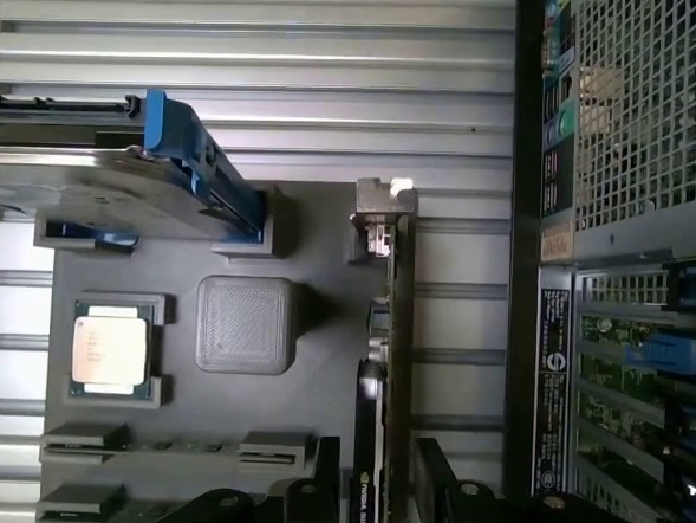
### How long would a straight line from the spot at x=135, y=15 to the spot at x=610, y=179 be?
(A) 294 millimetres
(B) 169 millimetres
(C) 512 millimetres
A

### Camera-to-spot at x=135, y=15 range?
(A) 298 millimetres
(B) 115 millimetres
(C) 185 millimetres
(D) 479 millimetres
A

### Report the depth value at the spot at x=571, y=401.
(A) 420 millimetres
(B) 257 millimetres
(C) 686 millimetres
B

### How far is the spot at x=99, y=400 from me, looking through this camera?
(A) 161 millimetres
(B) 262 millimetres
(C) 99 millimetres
B

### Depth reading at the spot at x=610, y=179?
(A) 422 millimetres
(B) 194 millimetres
B

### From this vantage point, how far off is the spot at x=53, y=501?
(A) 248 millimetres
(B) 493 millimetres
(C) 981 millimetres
A

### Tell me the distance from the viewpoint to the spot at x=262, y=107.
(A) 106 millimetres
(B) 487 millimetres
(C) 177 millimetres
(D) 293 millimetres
D

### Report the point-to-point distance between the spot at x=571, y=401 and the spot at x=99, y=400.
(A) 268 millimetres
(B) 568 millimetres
A

